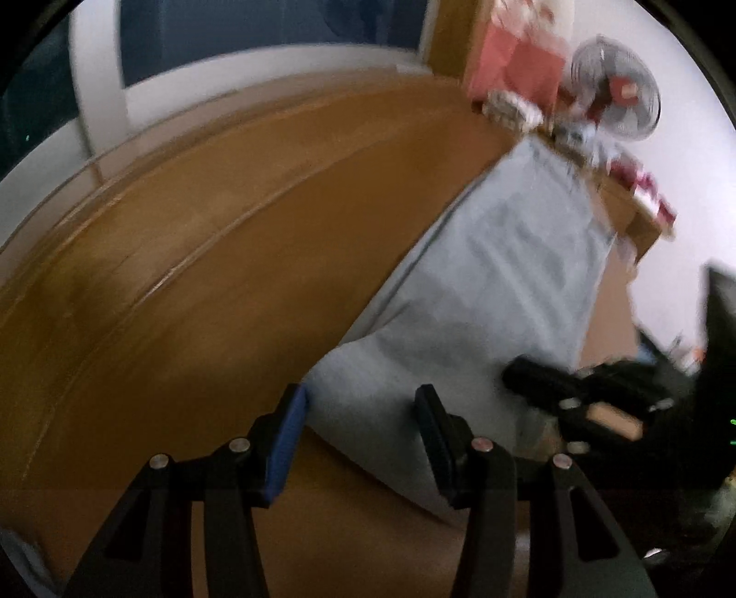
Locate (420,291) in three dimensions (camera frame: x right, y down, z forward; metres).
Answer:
(0.040, -0.018, 0.187)

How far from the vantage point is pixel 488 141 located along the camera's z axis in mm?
399

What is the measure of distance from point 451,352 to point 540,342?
0.262 ft

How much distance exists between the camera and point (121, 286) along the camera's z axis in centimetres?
14.7

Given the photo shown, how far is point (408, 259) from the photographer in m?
0.20

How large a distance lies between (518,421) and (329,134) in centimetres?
30.9

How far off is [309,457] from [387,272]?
12.8 centimetres

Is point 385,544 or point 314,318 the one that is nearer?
point 385,544

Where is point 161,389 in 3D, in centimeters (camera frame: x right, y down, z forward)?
(-11.5, 4.1, 13.1)

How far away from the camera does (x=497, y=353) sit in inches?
6.71

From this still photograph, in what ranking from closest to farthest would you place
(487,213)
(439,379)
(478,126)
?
1. (439,379)
2. (487,213)
3. (478,126)

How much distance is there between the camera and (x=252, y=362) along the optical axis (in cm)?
14.8

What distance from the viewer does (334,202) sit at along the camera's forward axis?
228 mm

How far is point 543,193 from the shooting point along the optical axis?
29.1cm

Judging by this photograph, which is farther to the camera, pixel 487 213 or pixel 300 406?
pixel 487 213

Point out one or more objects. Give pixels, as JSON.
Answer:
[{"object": "desk fan", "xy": [617, 92]}]

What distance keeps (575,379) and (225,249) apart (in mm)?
252

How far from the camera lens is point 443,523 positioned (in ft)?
0.39
